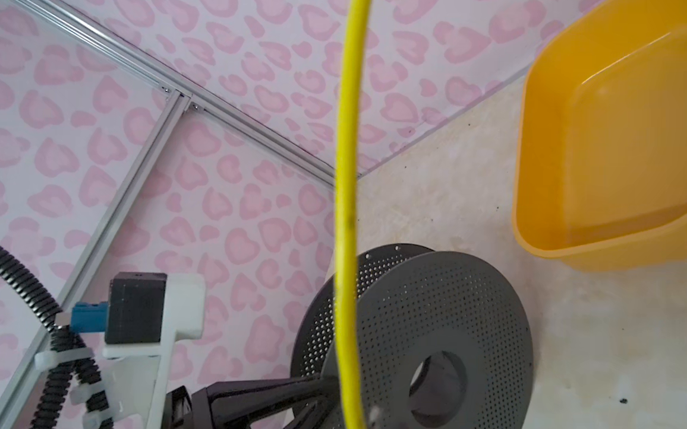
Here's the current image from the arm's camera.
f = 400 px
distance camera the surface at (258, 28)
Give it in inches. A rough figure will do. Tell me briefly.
Approximately 27 in.
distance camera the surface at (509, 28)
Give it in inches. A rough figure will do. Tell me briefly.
Approximately 21 in.
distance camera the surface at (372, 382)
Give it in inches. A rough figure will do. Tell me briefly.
Approximately 11 in.
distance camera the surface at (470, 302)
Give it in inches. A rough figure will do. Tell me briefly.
Approximately 12 in.
